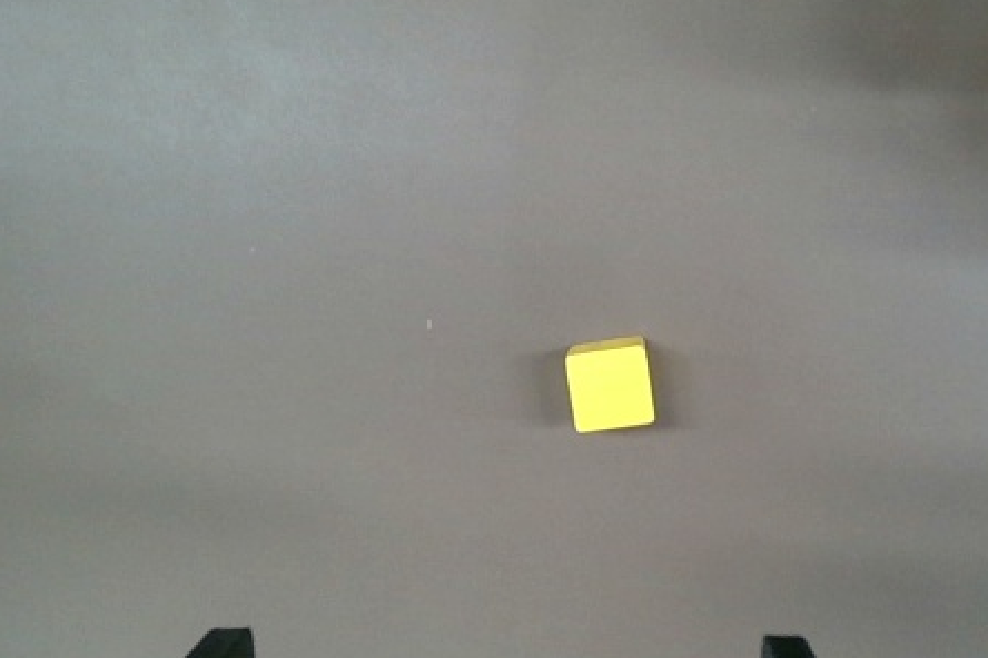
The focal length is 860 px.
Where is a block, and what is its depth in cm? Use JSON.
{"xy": [610, 385], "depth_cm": 53.2}
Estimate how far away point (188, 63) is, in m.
0.57
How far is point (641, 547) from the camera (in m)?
0.60
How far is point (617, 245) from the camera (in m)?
0.57
